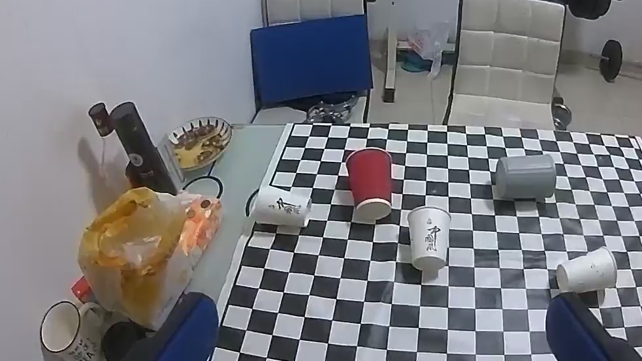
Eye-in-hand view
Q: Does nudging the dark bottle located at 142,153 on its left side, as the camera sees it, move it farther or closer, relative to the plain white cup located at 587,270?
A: closer
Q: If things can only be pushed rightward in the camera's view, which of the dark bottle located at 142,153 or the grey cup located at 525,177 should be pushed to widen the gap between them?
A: the grey cup
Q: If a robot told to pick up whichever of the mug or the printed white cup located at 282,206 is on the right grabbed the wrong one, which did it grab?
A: the mug
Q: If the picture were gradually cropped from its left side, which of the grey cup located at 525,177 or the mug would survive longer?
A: the grey cup
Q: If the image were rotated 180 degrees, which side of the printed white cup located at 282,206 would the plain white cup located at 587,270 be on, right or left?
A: left
